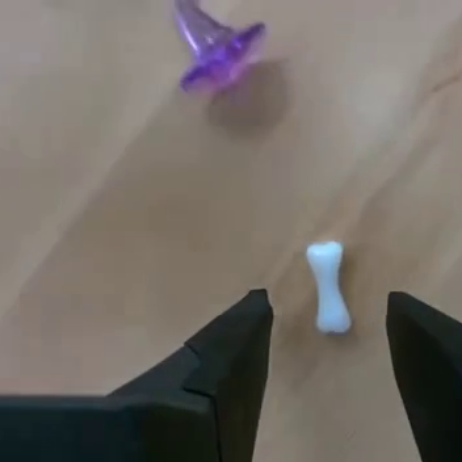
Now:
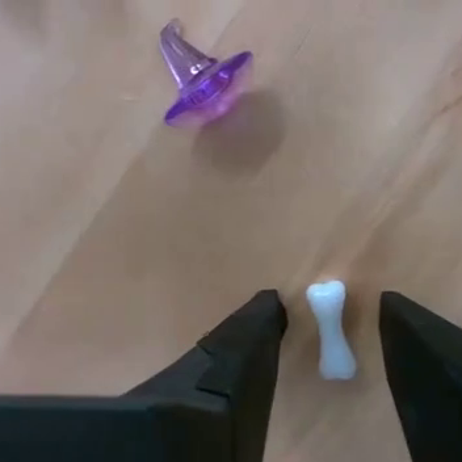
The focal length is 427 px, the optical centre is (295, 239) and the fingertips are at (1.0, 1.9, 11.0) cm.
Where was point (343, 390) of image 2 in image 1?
[338, 343]
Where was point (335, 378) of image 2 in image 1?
[331, 332]
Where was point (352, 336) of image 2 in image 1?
[345, 294]
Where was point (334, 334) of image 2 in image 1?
[331, 290]
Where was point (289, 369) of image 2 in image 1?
[288, 321]
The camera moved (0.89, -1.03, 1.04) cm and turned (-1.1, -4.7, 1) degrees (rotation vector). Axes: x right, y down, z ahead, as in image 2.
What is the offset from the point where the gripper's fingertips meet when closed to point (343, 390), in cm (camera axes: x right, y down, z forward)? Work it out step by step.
In image 1: (338, 343)
Lens distortion: small
Corrected for the turn = (338, 343) rotated by (1.1, 4.7, -1) degrees = (375, 334)
Parallax in y = 334 - 390 = -56 px
Pixels from centre = 334 - 239 = 95 px
Depth = (focal length * move down - pixels from centre * move ahead) / parallax = (427 * (-1.03) - 95 * 1.04) / (-56) = (-439.81 - 98.8) / (-56) = -538.61 / (-56) = 9.6 cm
Right of the camera = (x - centre x) * depth / focal length = (343 - 295) * 9.6 / 427 = 1.1 cm
Down from the camera = (y - centre y) * depth / focal length = (390 - 239) * 9.6 / 427 = 3.4 cm
From the fingertips = (right, down, depth) - fingertips = (1.1, 3.4, 9.6) - (1.0, 1.9, 11.0) = (0.1, 1.5, -1.4) cm
Would the fingertips close on that exact spot? yes
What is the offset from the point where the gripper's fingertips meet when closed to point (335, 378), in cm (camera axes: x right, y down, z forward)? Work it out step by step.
In image 1: (331, 332)
Lens distortion: small
Corrected for the turn = (331, 332) rotated by (1.1, 4.7, -1) degrees = (368, 323)
Parallax in y = 323 - 378 = -55 px
Pixels from centre = 323 - 239 = 84 px
Depth = (focal length * move down - pixels from centre * move ahead) / parallax = (427 * (-1.03) - 84 * 1.04) / (-55) = (-439.81 - 87.36) / (-55) = -527.17 / (-55) = 9.6 cm
Right of the camera = (x - centre x) * depth / focal length = (335 - 295) * 9.6 / 427 = 0.9 cm
Down from the camera = (y - centre y) * depth / focal length = (378 - 239) * 9.6 / 427 = 3.1 cm
From the fingertips = (right, down, depth) - fingertips = (0.9, 3.1, 9.6) - (1.0, 1.9, 11.0) = (-0.1, 1.2, -1.4) cm
Would the fingertips close on that exact spot? yes
